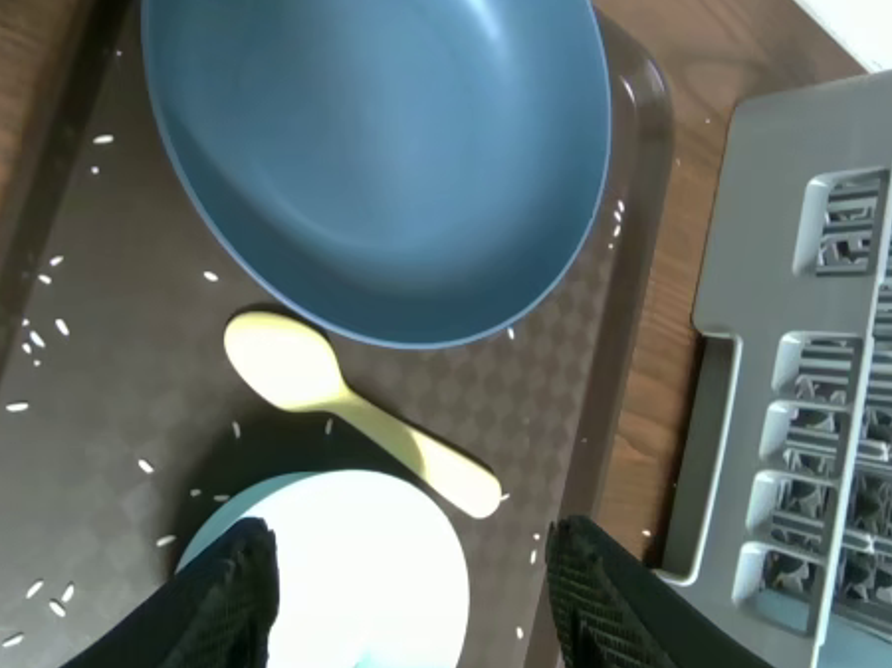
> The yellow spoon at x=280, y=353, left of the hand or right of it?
left
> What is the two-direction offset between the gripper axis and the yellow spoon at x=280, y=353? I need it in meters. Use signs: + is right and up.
-0.050, -0.052
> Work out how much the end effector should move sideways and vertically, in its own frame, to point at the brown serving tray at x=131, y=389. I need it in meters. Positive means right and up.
-0.100, -0.053
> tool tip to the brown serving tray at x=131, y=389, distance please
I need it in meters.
0.172
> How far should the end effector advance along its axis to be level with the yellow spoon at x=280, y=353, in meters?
0.154
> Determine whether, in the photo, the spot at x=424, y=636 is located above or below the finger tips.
below
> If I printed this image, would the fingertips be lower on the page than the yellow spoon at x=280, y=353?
yes
